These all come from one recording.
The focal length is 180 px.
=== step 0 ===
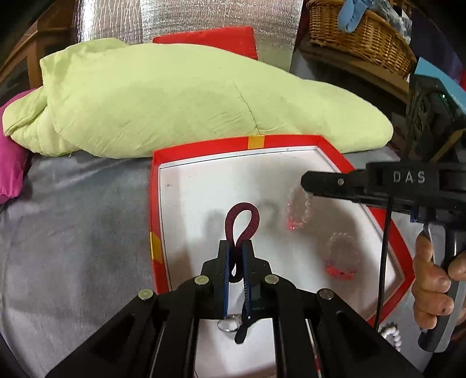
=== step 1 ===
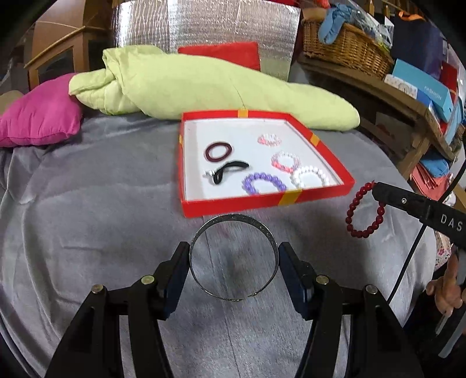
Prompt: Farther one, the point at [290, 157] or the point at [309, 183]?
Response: the point at [290, 157]

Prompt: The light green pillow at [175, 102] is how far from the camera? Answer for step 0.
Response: 181mm

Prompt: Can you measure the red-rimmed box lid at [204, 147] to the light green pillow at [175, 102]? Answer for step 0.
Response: 71mm

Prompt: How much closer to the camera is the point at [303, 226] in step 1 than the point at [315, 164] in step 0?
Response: 41mm

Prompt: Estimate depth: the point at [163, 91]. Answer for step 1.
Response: 320mm

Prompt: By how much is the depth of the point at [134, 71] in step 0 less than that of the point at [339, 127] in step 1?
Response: 305mm

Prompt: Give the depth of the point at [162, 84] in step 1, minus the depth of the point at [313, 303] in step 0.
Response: 249mm

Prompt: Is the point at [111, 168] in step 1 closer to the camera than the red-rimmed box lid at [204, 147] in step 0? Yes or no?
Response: no

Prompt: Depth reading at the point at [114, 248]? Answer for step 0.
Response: 156mm

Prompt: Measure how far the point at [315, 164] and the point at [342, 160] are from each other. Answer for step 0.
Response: 45mm

